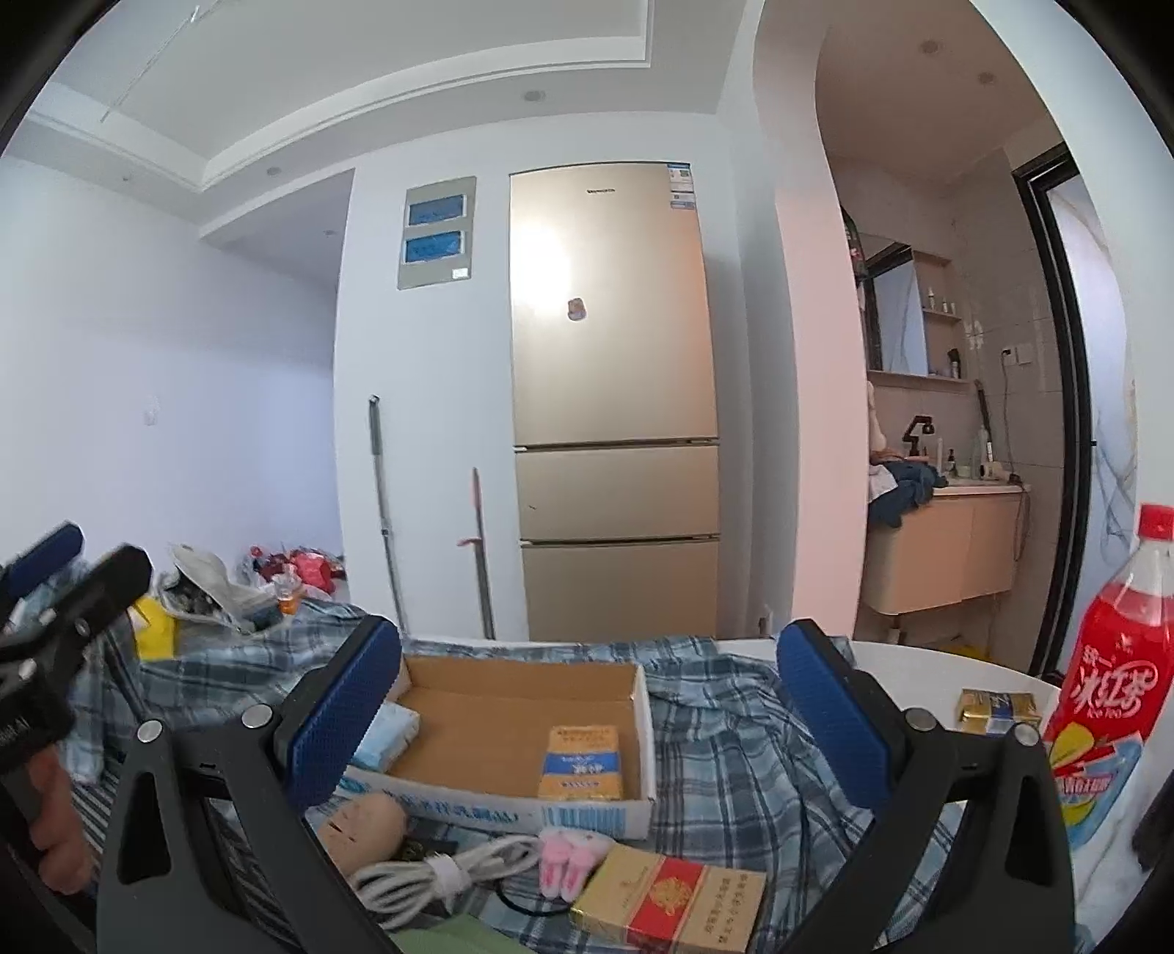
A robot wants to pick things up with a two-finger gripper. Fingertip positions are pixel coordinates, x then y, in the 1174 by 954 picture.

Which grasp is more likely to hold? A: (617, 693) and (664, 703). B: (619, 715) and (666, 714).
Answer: B

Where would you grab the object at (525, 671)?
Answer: [[619, 718], [668, 720]]

